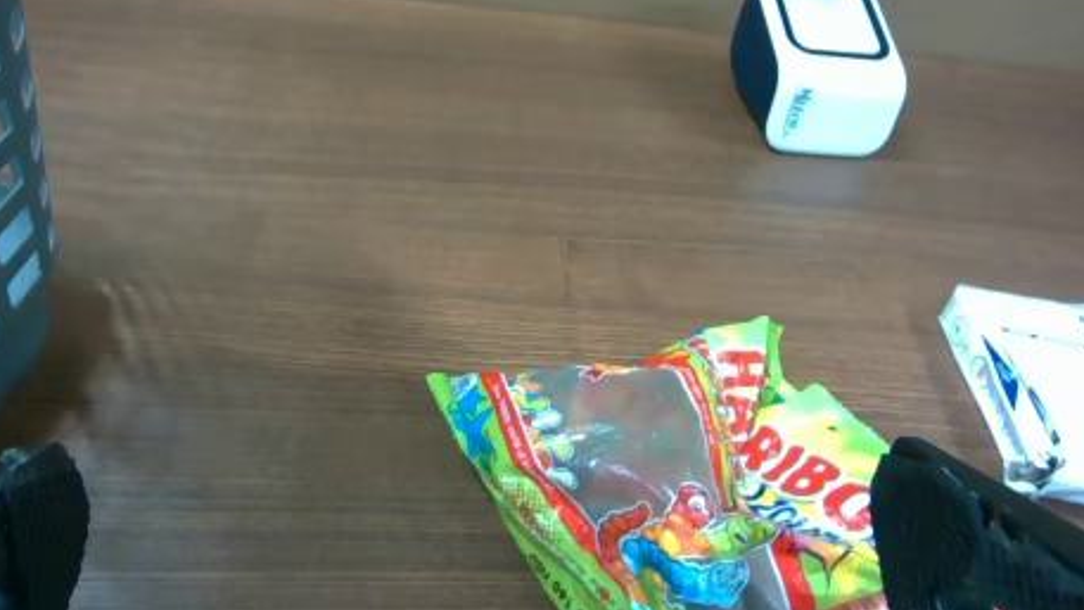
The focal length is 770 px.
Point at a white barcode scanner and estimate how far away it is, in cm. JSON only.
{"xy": [821, 79], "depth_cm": 48.1}
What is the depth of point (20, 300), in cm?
28.8
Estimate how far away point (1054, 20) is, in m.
0.64
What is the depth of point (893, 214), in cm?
47.3
